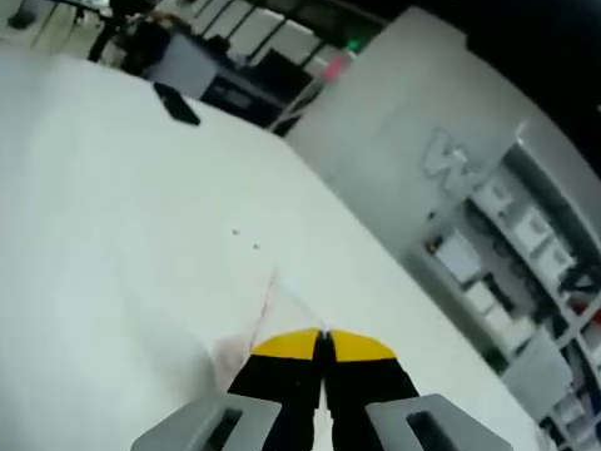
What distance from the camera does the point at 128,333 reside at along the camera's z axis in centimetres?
15.7

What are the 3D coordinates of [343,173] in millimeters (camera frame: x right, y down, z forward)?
(431, -518, 2598)

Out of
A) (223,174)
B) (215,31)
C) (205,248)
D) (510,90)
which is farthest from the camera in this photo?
(215,31)

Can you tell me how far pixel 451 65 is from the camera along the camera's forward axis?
200.5 cm

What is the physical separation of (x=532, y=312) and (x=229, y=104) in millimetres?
3546

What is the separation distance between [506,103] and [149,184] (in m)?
2.908

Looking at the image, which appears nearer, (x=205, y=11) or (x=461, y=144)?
(x=461, y=144)

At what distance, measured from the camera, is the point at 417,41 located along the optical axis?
6.847 ft

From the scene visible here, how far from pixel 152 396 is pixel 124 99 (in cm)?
48.4

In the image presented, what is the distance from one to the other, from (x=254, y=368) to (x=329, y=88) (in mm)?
2906

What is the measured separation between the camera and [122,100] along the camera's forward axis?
0.369 m

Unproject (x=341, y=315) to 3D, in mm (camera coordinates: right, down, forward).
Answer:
(59, 134, 379)

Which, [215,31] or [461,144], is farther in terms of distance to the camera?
[215,31]

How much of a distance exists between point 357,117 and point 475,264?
1.778 m

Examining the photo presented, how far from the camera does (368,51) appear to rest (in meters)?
2.321

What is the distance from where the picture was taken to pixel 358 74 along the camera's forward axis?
2.399 metres

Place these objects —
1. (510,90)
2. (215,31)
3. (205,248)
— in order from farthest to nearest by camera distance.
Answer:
(215,31)
(510,90)
(205,248)

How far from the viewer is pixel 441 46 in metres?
1.996

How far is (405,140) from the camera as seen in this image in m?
2.320

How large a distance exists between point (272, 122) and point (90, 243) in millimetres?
2636

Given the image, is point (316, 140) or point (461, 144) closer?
point (461, 144)

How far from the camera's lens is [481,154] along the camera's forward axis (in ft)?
6.588

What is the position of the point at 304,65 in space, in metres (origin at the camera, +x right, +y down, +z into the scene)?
(0.034, -2.282, 3.321)
